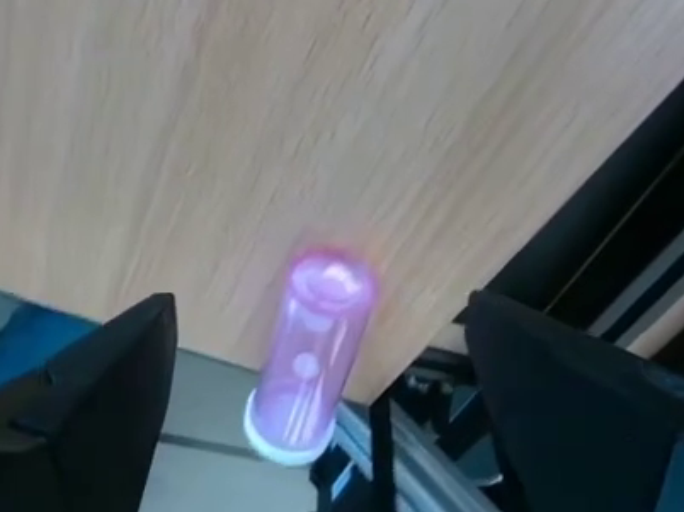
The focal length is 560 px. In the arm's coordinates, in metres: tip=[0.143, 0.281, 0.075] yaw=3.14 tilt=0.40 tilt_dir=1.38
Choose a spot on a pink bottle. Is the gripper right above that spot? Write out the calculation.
Pink bottle: at (329, 298)
Where the gripper would land: (339, 213)
Gap right in the picture ≈ -0.001 m
Gap up in the picture ≈ -0.020 m
Picture right, in the arm's axes = (cos(yaw), sin(yaw)) = (cos(3.14), sin(3.14)) = (-1.000, 0.002)
Picture up, in the arm's axes = (-sin(yaw), cos(yaw)) = (-0.002, -1.000)
Move = gap right × picture right + gap up × picture up = -0.001 × (-1.000, 0.002) + (-0.020) × (-0.002, -1.000) = (0.001, 0.020) m
Target = tip + move = (0.143, 0.281) + (0.001, 0.020) = (0.144, 0.301) m
Distance to move = √(0.001² + 0.020²) = 0.02002 m
Lined up (within 0.02 m)? 0.02002 ≥ 0.02, so no
